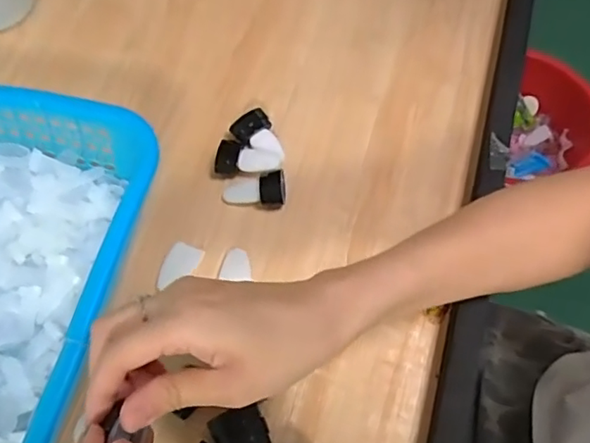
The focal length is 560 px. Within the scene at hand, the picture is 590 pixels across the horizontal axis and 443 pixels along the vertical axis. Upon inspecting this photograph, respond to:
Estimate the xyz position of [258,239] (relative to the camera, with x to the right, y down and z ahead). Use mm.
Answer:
(-28, 14, 430)

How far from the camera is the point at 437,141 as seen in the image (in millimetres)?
484

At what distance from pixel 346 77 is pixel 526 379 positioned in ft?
0.985

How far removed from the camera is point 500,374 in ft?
1.526

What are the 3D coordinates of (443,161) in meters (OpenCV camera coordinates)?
(0.122, -0.049, 0.473)

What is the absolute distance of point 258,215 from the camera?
17.39 inches

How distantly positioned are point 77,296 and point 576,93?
91.2 centimetres

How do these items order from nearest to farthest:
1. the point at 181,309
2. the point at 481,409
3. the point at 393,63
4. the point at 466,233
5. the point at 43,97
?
the point at 181,309, the point at 466,233, the point at 43,97, the point at 481,409, the point at 393,63

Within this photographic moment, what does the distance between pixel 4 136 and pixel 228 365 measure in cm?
28.6

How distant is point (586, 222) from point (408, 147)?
0.167 m

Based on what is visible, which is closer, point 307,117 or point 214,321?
point 214,321

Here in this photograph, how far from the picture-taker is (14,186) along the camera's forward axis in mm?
428

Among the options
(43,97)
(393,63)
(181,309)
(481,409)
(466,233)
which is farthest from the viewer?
(393,63)

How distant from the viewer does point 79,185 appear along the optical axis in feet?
1.390

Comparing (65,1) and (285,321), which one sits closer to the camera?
(285,321)

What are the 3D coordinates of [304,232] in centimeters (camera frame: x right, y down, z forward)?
(0.7, 0.8, 43.7)

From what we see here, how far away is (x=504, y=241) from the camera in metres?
0.339

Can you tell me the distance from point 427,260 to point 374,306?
46mm

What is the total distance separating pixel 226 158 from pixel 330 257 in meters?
0.119

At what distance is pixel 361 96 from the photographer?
0.511m

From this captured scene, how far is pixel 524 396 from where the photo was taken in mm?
450

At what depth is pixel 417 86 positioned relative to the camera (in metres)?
0.515

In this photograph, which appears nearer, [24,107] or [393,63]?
[24,107]
